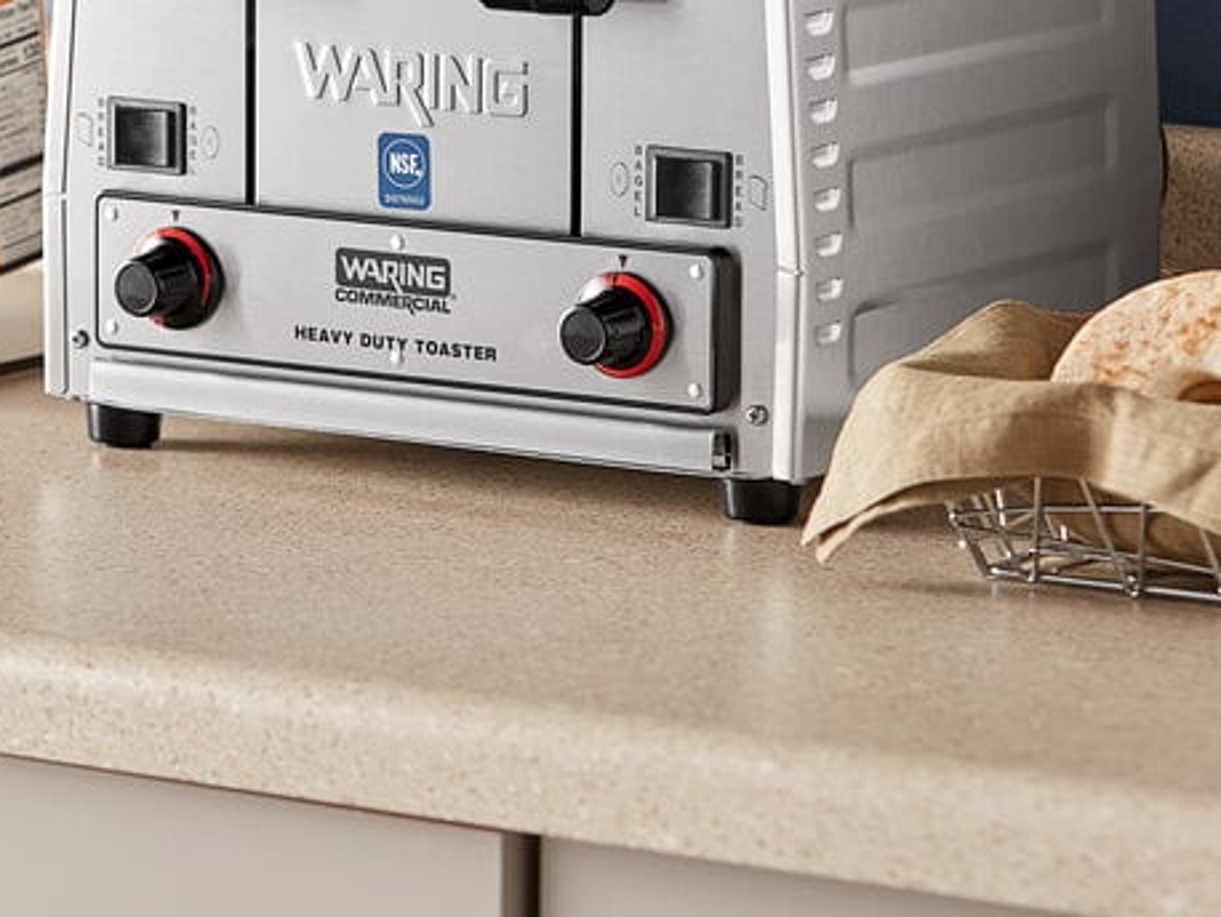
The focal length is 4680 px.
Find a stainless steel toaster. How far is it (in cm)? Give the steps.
Location: (590, 94)
Opposite edges: (54, 142), (1150, 38)
Span in the image = sqrt((1150 - 54)^2 + (142 - 38)^2) = 1101 px
Real span: about 33.7 cm
Distance from the camera = focal length * real span / span in the image = 4680 * 33.7 / 1101 = 143.2 cm
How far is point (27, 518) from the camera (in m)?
1.417
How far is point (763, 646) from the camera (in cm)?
131.1
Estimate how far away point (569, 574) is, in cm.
137.4
